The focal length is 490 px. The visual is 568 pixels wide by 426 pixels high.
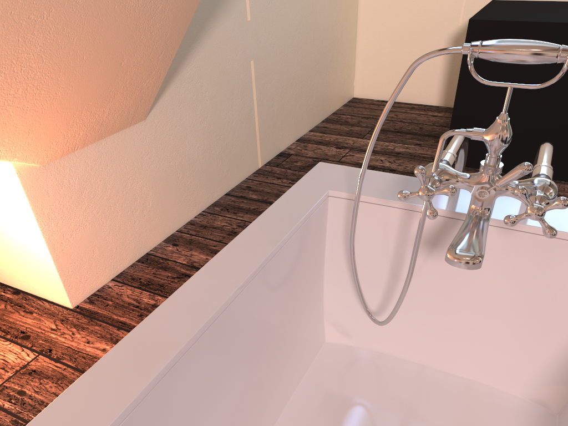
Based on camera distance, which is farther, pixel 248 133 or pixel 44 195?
pixel 248 133

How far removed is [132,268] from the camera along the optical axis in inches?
80.6

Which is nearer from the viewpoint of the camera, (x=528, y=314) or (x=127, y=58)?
(x=528, y=314)

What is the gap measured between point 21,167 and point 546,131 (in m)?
2.39

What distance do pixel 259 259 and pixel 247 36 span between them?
6.15 ft

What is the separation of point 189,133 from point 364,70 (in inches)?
85.7

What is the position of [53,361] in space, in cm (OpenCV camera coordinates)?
(-76, 42, 162)

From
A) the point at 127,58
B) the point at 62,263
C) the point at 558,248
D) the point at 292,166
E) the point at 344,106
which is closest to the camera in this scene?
the point at 558,248

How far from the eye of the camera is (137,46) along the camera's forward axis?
1.46 m

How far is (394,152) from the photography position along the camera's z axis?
302cm

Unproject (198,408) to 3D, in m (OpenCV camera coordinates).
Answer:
(-0.14, 0.29, 0.80)

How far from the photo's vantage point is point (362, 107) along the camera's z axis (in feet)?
12.5

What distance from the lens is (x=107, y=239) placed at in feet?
6.25

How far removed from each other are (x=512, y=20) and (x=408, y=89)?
151 centimetres

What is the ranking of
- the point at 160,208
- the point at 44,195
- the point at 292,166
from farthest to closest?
1. the point at 292,166
2. the point at 160,208
3. the point at 44,195

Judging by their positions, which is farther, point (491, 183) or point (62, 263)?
point (62, 263)

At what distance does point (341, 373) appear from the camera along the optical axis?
1.15 m

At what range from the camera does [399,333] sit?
1170 millimetres

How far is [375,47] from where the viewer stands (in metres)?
3.78

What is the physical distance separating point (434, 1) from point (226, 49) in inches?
74.4

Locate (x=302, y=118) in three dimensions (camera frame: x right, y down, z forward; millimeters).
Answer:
(119, -752, 3250)

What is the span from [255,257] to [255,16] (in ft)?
6.41

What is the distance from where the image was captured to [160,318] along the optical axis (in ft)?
2.51
